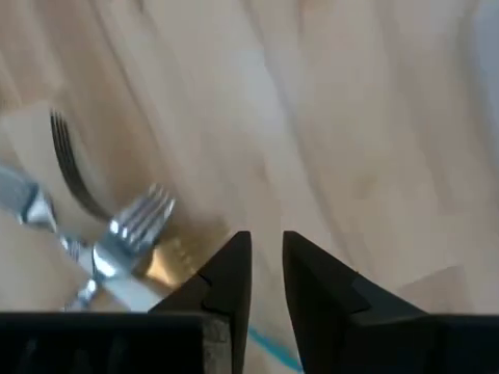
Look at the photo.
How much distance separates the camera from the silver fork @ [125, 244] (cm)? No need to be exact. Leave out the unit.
19

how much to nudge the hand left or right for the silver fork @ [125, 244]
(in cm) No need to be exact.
7 left

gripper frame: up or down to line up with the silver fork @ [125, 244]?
down

